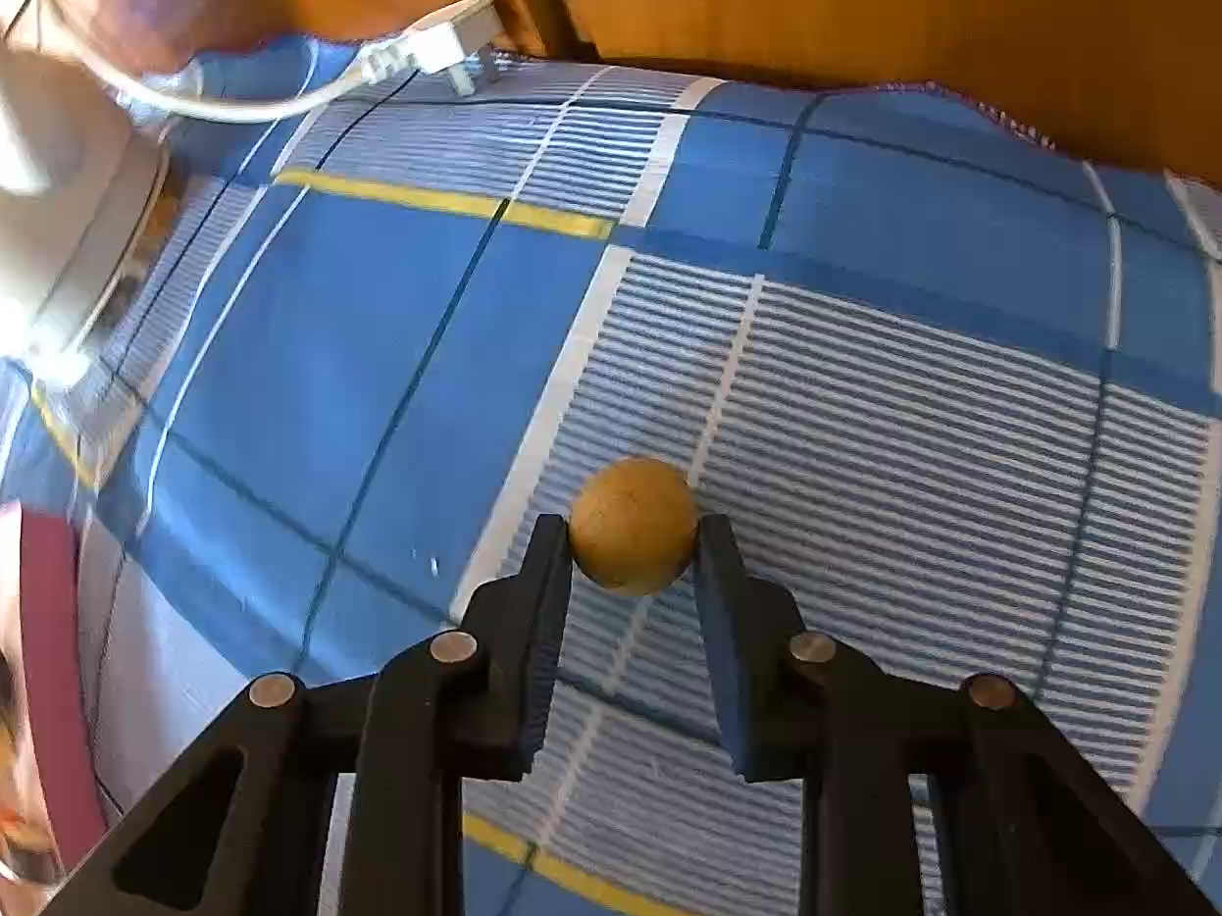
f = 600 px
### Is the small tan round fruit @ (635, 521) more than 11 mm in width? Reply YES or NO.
YES.

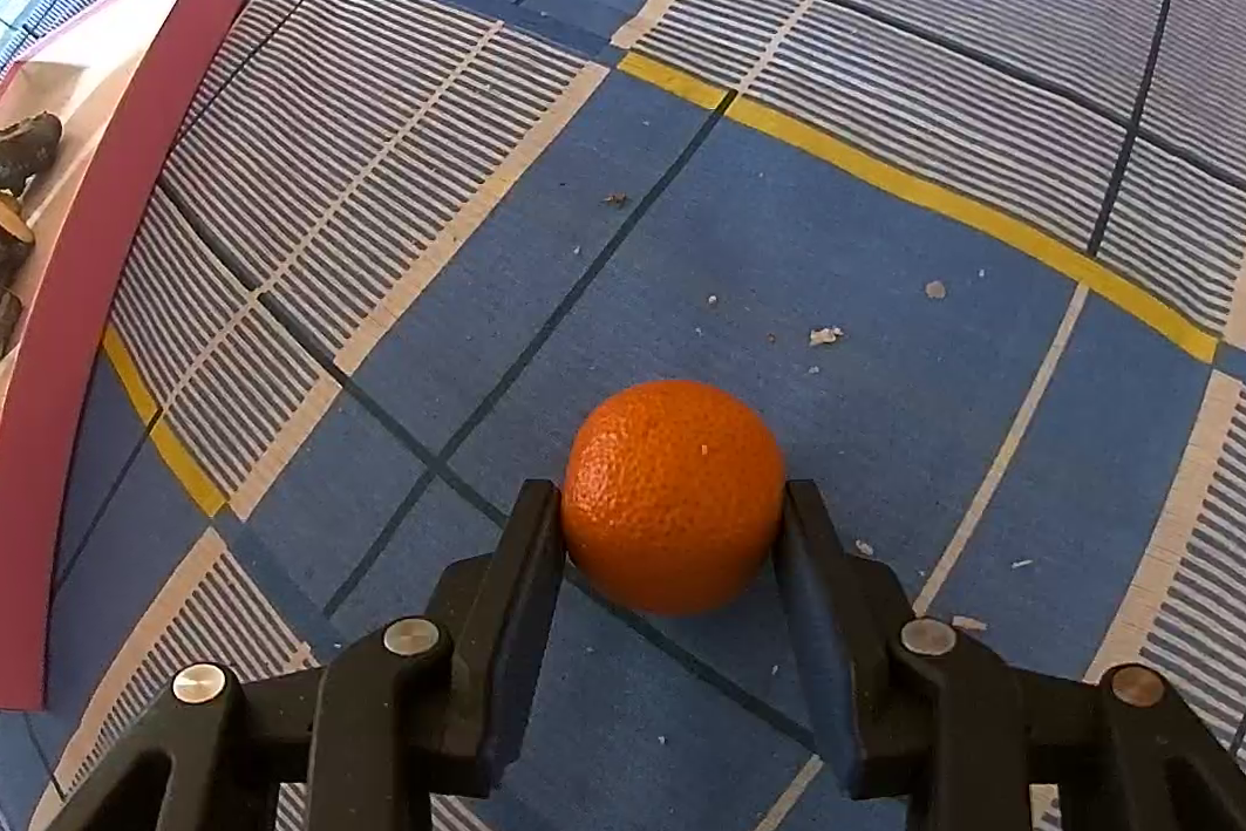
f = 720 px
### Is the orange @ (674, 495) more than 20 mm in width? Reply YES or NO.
YES.

